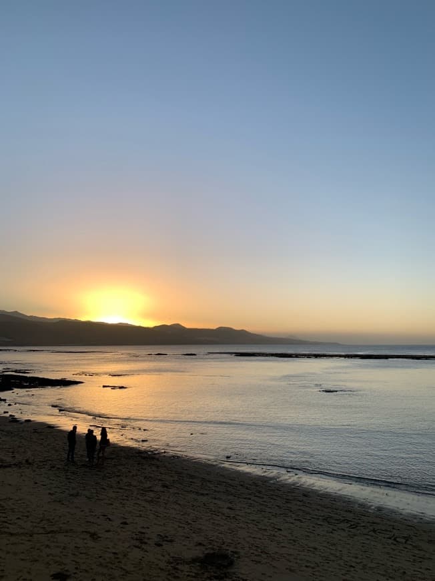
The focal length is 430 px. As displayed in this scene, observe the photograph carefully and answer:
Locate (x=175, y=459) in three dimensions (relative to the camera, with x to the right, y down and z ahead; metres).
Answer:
(-2.41, 9.77, 24.73)

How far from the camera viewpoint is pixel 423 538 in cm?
1480

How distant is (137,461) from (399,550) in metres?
14.4

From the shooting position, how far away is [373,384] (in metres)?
75.5

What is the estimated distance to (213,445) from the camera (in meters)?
29.3

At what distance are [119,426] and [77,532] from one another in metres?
23.8

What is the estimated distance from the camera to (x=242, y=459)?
2569 cm

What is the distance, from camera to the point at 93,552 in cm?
1170

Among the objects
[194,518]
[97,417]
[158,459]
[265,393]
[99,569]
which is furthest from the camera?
[265,393]

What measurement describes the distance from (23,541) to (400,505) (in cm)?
1509

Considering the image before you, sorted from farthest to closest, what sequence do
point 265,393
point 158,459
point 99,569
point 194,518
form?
point 265,393, point 158,459, point 194,518, point 99,569

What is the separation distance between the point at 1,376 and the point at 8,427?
166 ft

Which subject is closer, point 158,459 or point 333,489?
point 333,489

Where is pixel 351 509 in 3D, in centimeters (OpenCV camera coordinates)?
(552, 902, 1767)

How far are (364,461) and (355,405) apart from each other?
86.3 feet

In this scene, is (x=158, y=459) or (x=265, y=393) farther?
(x=265, y=393)

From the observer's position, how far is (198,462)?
24406 mm

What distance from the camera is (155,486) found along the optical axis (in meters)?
19.2

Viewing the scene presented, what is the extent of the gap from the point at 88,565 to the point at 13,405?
39479 mm

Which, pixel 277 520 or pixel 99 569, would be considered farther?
pixel 277 520

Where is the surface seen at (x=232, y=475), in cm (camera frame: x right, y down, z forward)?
(78, 953, 2211)

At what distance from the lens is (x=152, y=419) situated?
40.7 meters

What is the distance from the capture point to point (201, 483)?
20.3 metres
